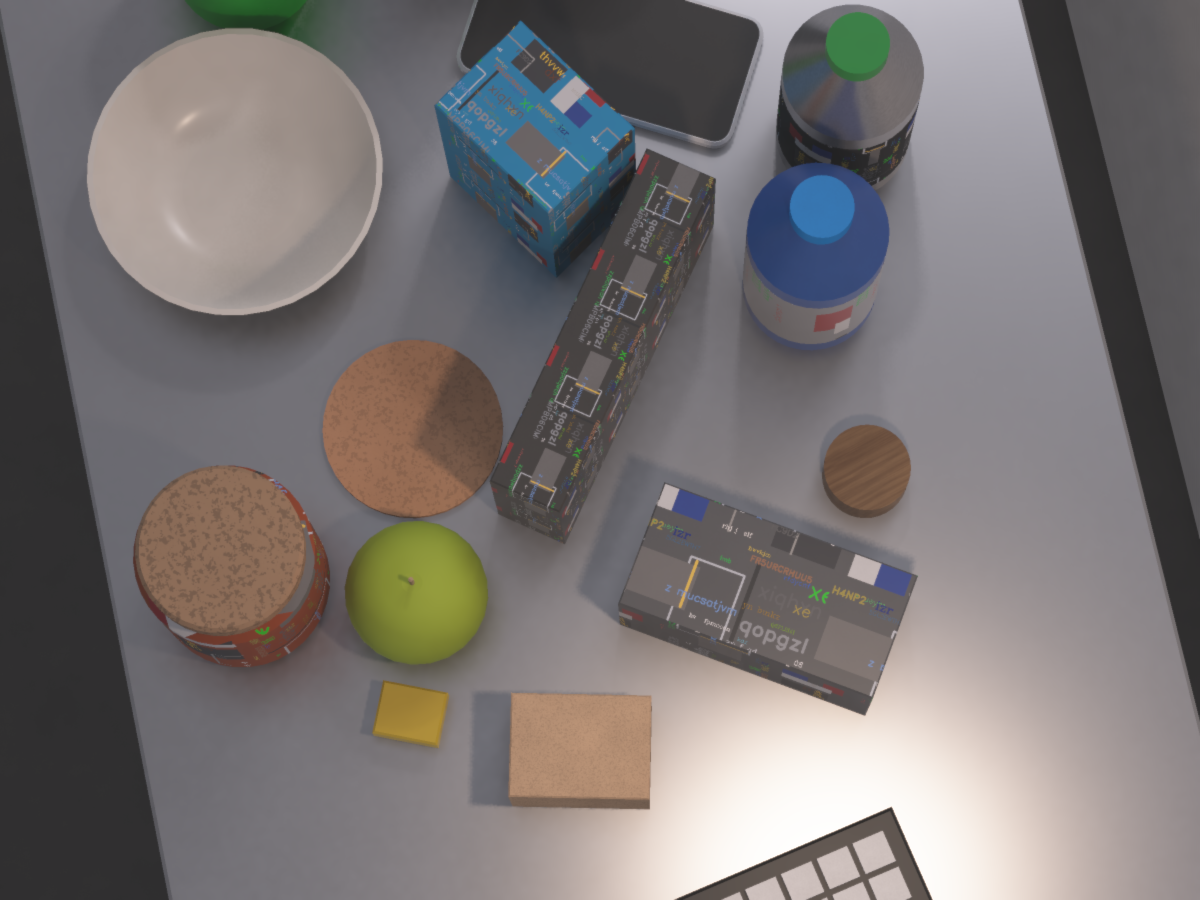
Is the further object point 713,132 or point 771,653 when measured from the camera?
point 713,132

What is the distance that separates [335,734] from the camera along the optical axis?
73.20 inches

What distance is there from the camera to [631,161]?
1.828 m

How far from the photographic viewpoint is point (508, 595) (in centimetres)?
187.1

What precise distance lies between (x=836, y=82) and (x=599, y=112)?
113mm

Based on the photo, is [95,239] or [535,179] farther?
[95,239]

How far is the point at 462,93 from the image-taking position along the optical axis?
1781 mm

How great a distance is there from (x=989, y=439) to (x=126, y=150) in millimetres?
459

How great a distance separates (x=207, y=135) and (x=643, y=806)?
1.343ft

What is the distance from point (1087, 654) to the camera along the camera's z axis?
1.860 m

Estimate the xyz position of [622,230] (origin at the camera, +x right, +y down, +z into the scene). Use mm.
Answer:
(11, -106, 1806)

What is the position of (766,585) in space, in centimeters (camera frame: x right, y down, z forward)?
(8.0, 6.5, 179.6)

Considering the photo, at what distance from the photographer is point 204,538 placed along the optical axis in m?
1.769

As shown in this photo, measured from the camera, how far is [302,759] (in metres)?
1.857

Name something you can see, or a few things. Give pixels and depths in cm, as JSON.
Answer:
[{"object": "box", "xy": [580, 751], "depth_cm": 180.3}]

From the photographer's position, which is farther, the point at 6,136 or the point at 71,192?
the point at 6,136

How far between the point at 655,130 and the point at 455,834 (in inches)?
14.61

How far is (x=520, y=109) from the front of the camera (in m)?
1.779
